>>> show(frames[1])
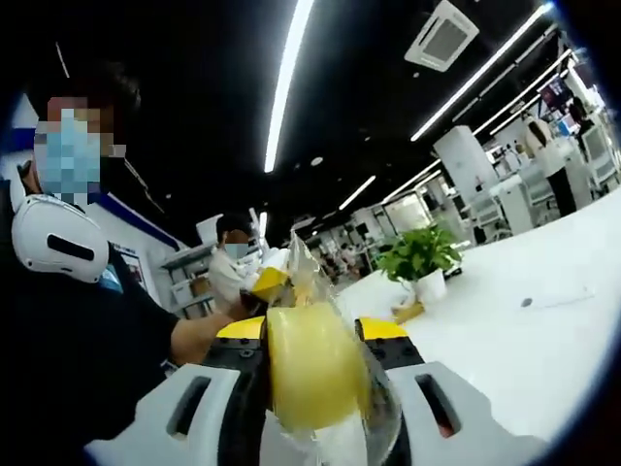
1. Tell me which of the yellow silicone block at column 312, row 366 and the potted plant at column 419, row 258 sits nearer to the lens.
The yellow silicone block is closer to the camera.
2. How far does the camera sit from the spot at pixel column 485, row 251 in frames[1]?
About 2.6 feet from the camera.
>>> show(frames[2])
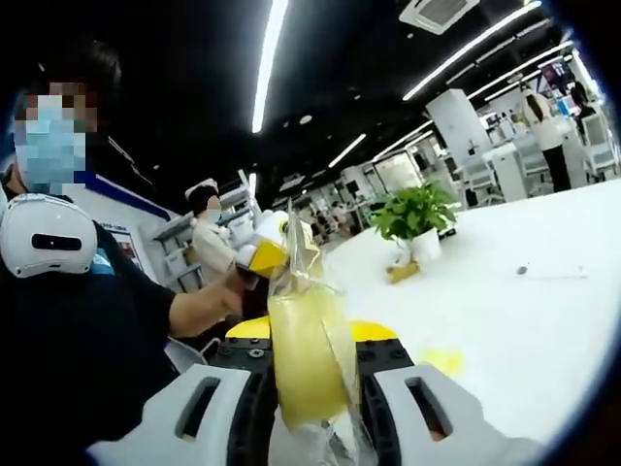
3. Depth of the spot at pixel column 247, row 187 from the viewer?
It's about 7.5 feet away.
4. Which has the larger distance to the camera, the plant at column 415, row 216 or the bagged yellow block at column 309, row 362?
Farther: the plant
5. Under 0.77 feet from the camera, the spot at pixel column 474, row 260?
No.
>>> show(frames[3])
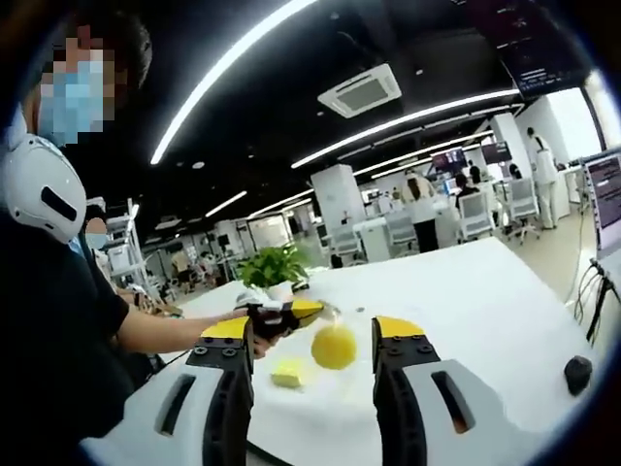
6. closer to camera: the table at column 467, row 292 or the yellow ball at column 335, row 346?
The yellow ball, it seems.
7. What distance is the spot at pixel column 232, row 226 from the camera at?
Somewhere near 17.1 feet.
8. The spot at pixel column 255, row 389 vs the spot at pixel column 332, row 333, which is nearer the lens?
The spot at pixel column 332, row 333 is the nearer one.
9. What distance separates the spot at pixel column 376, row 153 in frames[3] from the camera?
Its depth is about 18.1 feet.
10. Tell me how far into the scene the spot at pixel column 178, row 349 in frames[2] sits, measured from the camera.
The camera is 4.9 feet from the spot at pixel column 178, row 349 in frames[2].
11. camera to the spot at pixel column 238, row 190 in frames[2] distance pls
It's about 7.3 feet away.
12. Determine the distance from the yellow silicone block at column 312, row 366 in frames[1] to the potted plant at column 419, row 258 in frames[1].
Around 2.4 feet.
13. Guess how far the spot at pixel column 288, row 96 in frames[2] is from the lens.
Roughly 8.0 feet.
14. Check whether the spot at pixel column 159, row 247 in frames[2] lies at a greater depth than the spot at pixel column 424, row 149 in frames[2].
No.
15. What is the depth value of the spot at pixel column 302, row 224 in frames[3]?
That's 17.4 feet.
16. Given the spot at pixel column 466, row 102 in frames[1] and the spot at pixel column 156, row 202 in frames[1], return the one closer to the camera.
It looks like the spot at pixel column 156, row 202 in frames[1] is nearer.
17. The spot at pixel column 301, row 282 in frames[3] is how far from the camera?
Its depth is about 4.1 feet.
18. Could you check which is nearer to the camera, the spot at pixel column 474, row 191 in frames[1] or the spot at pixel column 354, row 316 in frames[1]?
Should be the spot at pixel column 354, row 316 in frames[1].
